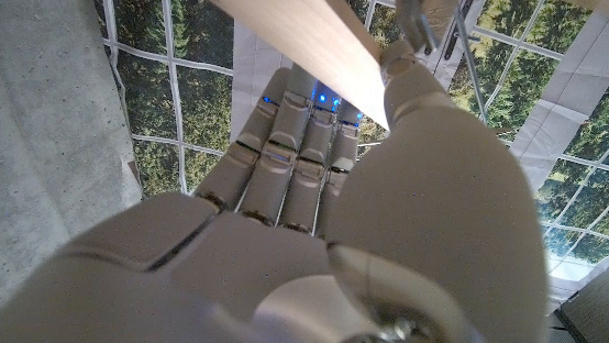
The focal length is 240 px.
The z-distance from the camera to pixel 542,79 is 52.0 centimetres.
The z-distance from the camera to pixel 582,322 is 152.4 centimetres.
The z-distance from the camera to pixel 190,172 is 71.1 centimetres.
